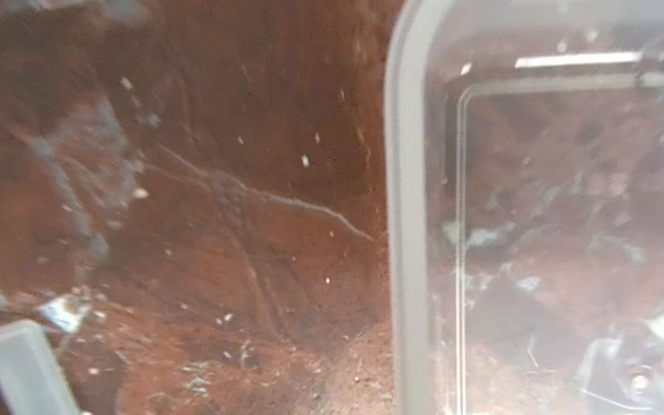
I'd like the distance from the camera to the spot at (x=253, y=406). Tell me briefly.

Estimated at 0.150 m.

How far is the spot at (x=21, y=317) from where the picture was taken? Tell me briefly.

The depth is 0.155 m.

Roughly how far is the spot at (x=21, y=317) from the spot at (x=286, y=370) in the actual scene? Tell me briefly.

0.074 m or so.

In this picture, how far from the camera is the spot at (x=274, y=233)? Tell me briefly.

Approximately 0.143 m.

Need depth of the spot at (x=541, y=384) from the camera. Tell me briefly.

About 0.139 m.

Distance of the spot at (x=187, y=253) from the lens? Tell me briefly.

I'd estimate 0.146 m.

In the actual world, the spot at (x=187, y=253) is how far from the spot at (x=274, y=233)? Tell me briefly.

I'd say 0.024 m.

